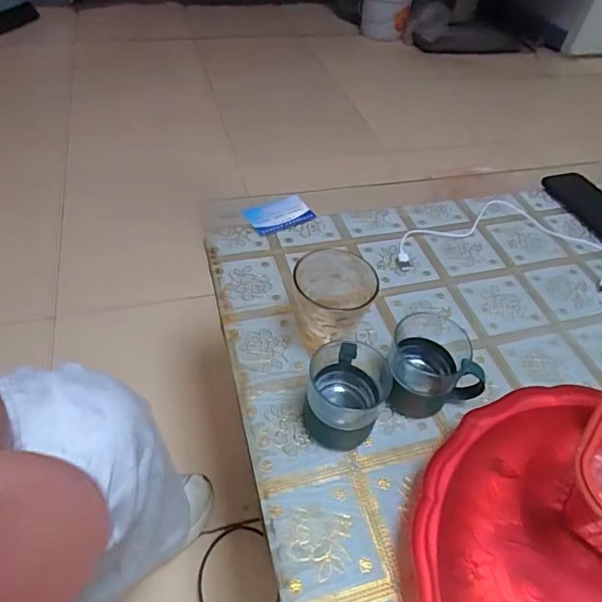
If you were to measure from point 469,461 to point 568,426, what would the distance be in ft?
0.360

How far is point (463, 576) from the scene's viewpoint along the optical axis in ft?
1.342

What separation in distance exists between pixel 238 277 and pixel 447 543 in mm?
358

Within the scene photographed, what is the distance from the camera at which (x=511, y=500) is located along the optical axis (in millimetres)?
456

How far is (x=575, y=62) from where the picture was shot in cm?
229.2

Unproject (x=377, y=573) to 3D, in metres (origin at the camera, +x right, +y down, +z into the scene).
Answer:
(0.061, 0.217, 0.414)

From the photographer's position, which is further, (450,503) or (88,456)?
(450,503)

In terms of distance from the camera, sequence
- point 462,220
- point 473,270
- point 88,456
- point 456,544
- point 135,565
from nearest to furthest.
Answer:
1. point 88,456
2. point 456,544
3. point 135,565
4. point 473,270
5. point 462,220

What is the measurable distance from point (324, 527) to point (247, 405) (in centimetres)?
13.1

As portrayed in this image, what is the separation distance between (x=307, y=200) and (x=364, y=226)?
0.103 m

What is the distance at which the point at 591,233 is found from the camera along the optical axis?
729 mm

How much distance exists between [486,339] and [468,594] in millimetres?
270

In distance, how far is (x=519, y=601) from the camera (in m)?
0.407

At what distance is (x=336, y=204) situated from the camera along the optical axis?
30.17 inches

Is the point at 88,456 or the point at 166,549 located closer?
the point at 88,456

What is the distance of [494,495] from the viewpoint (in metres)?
0.454

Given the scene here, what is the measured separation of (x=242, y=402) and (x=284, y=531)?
0.125m

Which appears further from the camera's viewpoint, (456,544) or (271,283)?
(271,283)

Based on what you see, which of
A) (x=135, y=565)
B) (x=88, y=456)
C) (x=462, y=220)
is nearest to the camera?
(x=88, y=456)

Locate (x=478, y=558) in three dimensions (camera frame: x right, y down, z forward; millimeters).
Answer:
(144, 208, 421)

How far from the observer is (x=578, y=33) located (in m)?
2.283

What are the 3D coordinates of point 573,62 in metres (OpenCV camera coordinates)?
(1.288, -1.131, 2.294)

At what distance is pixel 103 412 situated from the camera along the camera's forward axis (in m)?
0.400
